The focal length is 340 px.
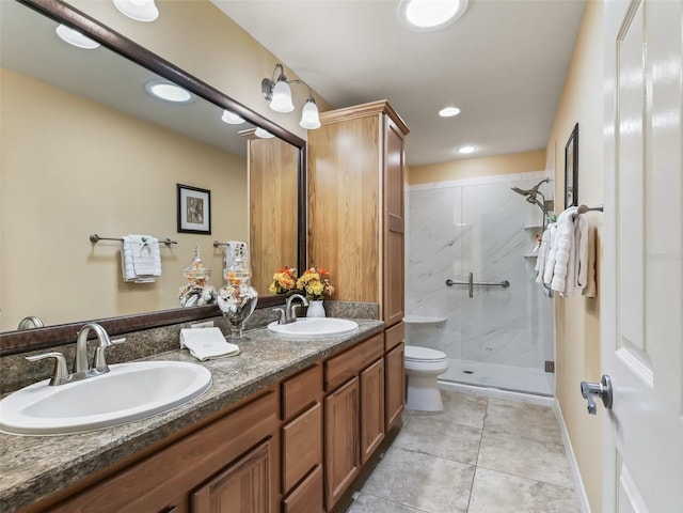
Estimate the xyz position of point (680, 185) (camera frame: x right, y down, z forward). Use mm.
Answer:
(445, -93, 445)

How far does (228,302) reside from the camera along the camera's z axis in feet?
4.89

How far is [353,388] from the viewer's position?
66.4 inches

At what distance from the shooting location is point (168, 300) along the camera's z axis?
4.49 ft

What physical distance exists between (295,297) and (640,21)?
175 centimetres

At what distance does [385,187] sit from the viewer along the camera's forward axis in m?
2.10

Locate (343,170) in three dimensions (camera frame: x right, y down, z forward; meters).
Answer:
(0.01, -0.56, 2.19)

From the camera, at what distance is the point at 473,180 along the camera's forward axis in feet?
12.5

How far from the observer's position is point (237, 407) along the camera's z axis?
0.97 meters

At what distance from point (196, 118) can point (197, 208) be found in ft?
1.35

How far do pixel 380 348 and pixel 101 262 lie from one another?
1.47 m

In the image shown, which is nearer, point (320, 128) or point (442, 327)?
point (320, 128)

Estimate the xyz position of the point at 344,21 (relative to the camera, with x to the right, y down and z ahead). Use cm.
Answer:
(1, -115, 166)

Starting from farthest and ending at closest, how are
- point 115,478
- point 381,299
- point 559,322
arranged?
point 559,322 > point 381,299 > point 115,478

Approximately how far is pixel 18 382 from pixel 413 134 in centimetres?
306

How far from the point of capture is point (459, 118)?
9.05 feet

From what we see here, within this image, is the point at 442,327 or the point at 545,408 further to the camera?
the point at 442,327

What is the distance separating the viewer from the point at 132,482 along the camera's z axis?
69 cm

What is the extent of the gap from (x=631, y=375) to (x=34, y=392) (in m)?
1.32

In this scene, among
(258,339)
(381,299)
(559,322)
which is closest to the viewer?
(258,339)

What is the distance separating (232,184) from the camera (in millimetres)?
1710

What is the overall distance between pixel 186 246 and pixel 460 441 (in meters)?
2.11
